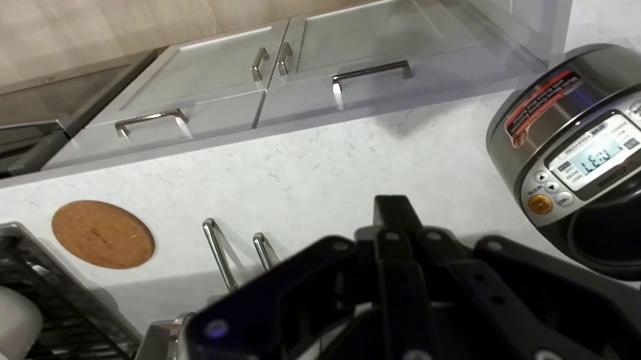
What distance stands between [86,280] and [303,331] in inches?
34.98

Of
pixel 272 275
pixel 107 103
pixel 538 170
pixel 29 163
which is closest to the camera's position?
pixel 272 275

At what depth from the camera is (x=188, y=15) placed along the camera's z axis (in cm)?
128.3

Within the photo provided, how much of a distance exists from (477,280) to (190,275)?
0.782 metres

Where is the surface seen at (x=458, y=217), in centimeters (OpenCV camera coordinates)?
(24.5, 6.6, 66.6)

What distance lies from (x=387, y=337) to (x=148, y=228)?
2.365 ft

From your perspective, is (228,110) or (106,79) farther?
(106,79)

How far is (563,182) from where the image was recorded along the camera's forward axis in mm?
401

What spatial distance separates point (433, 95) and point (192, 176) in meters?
0.411

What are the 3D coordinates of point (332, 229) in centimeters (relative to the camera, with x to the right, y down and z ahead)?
(1.7, 9.0, 69.1)

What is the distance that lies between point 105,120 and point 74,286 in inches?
14.82

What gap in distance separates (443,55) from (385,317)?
71.6 centimetres

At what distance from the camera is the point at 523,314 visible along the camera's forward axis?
0.270ft

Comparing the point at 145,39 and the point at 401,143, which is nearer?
the point at 401,143

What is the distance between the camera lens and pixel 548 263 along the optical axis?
0.364 feet

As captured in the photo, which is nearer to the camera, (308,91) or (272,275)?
(272,275)

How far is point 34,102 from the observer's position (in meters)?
1.123

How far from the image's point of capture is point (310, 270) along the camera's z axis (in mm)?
106

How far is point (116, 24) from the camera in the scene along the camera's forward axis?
130.9 cm

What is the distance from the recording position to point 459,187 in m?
0.622

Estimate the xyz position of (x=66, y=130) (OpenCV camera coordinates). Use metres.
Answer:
(-0.570, -0.113, 0.816)

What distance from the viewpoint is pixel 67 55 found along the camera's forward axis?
139.0 cm

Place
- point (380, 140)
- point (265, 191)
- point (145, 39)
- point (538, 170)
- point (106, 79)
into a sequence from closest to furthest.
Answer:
point (538, 170) < point (380, 140) < point (265, 191) < point (106, 79) < point (145, 39)
